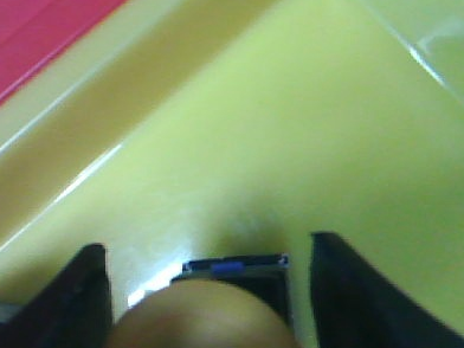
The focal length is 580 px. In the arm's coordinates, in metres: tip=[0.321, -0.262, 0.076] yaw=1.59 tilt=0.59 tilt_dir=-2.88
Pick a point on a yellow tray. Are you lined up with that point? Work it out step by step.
Yellow tray: at (341, 66)
Where the gripper would land: (219, 284)
Error right in the image ≈ 0.030 m
Error up in the image ≈ 0.061 m
Image right, in the arm's axes = (cos(yaw), sin(yaw)) = (cos(1.59), sin(1.59)) = (-0.019, 1.000)
Image up, in the arm's axes = (-sin(yaw), cos(yaw)) = (-1.000, -0.019)
Move = error right · image right + error up · image up = 0.030 · (-0.019, 1.000) + 0.061 · (-1.000, -0.019) = (-0.062, 0.029) m
New position = tip + move = (0.321, -0.262) + (-0.062, 0.029) = (0.259, -0.233) m
Distance to move = √((-0.062)² + 0.029²) = 0.068 m
Lined up (within 0.02 m)? 0.068 ≥ 0.02, so no
